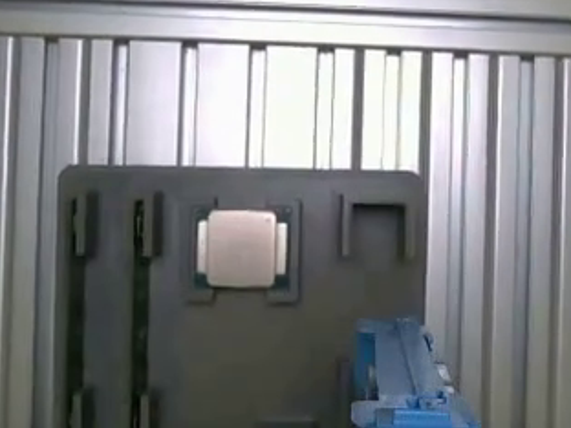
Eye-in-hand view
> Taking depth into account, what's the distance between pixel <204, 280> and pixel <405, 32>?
18.3 centimetres
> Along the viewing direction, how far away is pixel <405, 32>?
41.5 centimetres
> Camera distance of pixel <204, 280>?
40.1 centimetres
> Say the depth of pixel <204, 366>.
41.0 centimetres
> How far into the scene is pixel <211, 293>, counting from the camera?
40.3 centimetres
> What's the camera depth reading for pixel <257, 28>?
41.9 centimetres
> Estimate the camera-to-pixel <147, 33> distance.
42.1 centimetres
